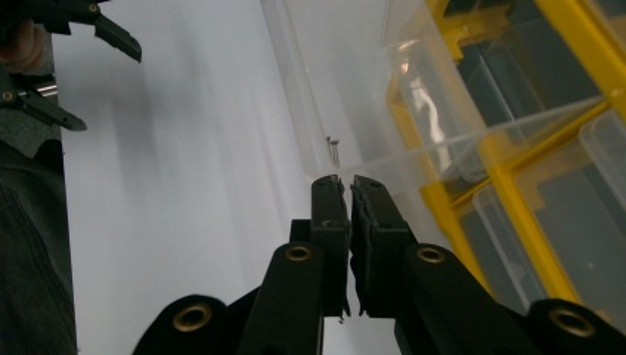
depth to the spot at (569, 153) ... 160 mm
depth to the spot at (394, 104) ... 341 mm
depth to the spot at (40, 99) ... 243 mm
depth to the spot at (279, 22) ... 162 mm
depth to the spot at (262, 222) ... 327 mm
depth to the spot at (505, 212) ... 213 mm
